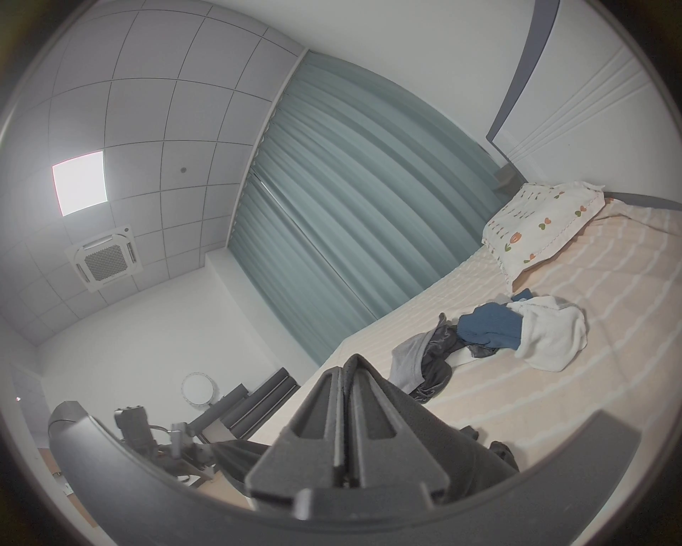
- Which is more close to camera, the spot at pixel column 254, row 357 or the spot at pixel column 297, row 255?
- the spot at pixel column 297, row 255
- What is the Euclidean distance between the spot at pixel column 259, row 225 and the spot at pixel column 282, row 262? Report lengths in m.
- 0.65 m
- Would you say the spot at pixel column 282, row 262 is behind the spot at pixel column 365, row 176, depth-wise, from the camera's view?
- yep
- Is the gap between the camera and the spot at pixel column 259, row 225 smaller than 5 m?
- yep
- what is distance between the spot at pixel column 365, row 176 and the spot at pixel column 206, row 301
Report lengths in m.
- 3.13 m
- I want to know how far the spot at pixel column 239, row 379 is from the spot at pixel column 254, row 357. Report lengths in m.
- 0.42 m
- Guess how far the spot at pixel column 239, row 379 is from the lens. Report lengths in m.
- 2.37 m
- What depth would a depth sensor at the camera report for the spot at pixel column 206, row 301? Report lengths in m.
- 2.75 m
